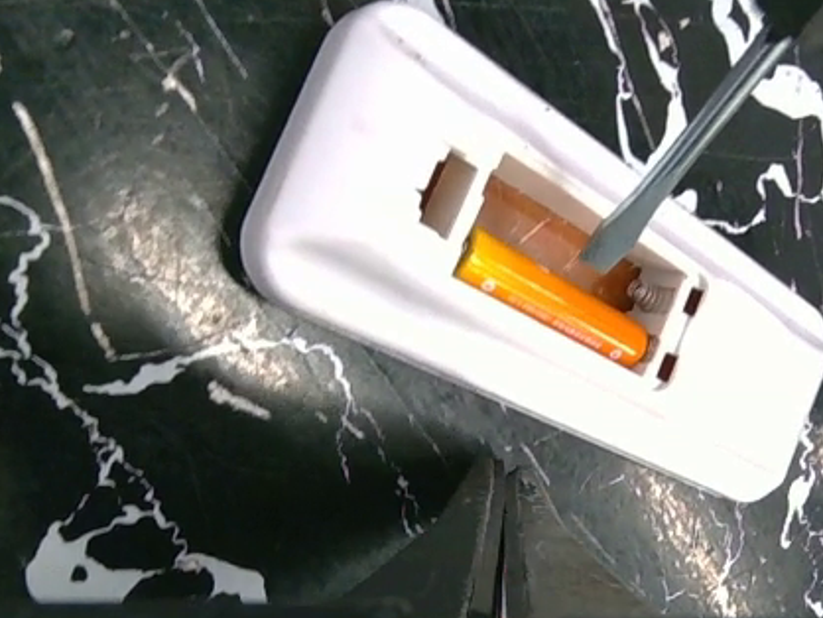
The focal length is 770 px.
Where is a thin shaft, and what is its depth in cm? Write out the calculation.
Position in the image: (623, 227)
Endpoints: (593, 265), (773, 39)
Span in the image = sqrt((773 - 593)^2 + (265 - 39)^2) = 289 px
Physical span ≈ 3.9 cm
Depth = focal length * physical span / span in the image = 770 * 3.9 / 289 = 10.4 cm
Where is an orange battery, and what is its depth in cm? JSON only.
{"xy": [497, 268], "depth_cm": 12.2}
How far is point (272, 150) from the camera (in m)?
0.120
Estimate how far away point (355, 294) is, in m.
0.113
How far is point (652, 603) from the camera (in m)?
0.186
